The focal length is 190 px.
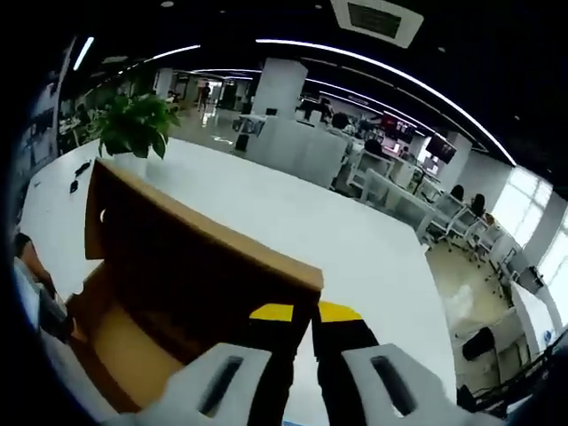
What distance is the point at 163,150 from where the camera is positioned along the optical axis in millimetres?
494

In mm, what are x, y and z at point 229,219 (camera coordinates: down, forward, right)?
(9, 495, -186)

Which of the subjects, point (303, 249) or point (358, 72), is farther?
point (358, 72)

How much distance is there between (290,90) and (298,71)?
24.27 inches

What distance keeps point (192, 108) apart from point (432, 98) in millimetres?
6911

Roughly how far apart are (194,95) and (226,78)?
1200 millimetres

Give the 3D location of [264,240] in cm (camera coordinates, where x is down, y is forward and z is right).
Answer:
(6.1, 47.1, -8.1)

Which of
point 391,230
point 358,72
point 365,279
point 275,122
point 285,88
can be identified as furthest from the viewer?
point 285,88

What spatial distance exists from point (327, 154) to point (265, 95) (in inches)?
182.59

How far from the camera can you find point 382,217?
791mm

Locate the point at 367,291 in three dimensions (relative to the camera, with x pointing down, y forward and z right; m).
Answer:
(0.187, 0.415, 0.176)

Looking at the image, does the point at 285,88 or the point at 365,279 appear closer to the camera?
the point at 365,279

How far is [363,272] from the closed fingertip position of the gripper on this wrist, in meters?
0.393

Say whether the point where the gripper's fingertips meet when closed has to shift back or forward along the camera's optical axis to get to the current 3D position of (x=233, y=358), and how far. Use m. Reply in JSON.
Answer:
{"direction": "back", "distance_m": 0.077}

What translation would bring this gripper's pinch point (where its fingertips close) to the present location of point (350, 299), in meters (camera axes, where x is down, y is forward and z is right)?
(0.134, 0.256, 0.110)

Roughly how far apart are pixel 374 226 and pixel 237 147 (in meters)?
3.390

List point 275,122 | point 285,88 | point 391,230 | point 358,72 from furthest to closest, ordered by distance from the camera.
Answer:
point 285,88
point 358,72
point 275,122
point 391,230

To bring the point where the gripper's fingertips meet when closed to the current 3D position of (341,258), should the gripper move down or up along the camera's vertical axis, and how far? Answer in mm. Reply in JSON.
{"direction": "down", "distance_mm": 60}

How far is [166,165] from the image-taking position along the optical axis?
64.8cm

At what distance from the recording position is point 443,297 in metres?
1.638

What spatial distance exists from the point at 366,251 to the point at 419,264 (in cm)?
24.8

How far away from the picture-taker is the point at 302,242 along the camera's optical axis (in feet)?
1.653

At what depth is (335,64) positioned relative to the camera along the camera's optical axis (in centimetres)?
354.1

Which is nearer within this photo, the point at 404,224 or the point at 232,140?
the point at 404,224

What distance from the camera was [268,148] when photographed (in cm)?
99.1

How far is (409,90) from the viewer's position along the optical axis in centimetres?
328.9

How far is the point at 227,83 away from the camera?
13.969ft
